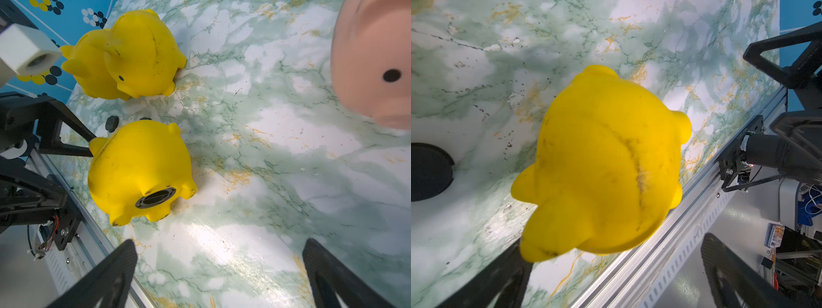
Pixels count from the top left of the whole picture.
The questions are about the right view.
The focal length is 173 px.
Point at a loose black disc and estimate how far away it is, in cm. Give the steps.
Position in the image: (411, 172)
Opposite edges: (411, 142), (411, 201)
Size in the image = 201 - 142 = 59 px
True size ~ 3.5 cm
Depth = focal length * true size / size in the image = 173 * 3.5 / 59 = 10.3 cm
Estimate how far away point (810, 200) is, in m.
0.58
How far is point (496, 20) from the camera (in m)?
0.13
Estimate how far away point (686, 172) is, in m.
0.28
